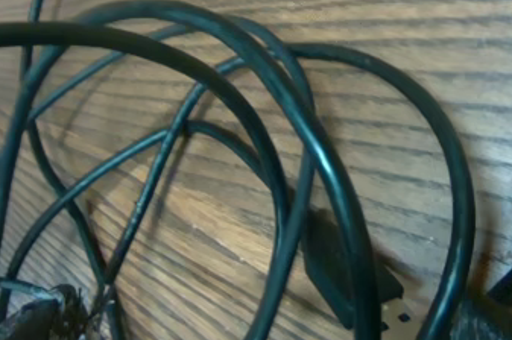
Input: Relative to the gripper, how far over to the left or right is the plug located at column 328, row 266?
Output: 1.3 centimeters to the right
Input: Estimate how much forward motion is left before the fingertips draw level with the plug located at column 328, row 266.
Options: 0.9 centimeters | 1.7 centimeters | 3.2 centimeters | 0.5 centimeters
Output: 3.2 centimeters
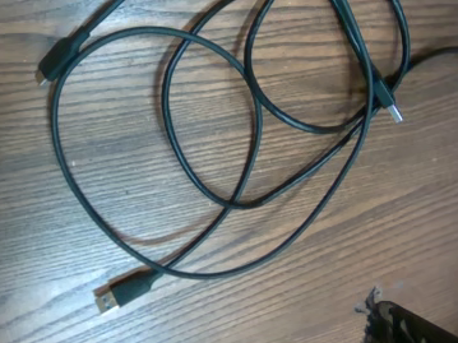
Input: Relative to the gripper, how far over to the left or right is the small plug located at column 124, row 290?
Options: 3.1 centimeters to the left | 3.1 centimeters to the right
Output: 3.1 centimeters to the left
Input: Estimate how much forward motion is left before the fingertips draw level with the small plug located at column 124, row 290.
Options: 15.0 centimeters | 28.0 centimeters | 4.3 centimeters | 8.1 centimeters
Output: 15.0 centimeters
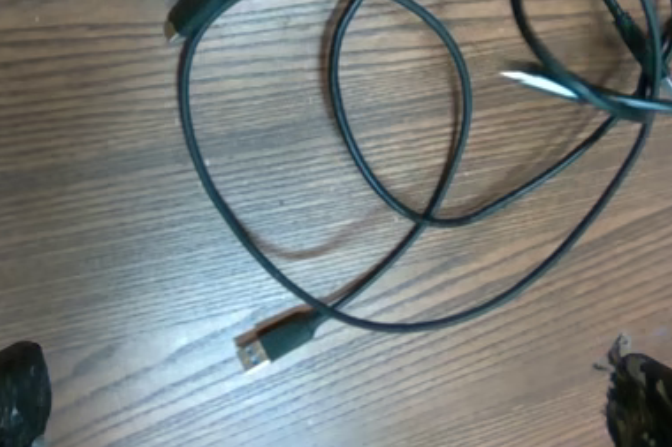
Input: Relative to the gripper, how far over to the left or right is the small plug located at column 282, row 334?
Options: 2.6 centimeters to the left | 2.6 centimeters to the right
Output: 2.6 centimeters to the left
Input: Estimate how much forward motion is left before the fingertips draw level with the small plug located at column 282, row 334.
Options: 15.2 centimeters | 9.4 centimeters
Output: 15.2 centimeters
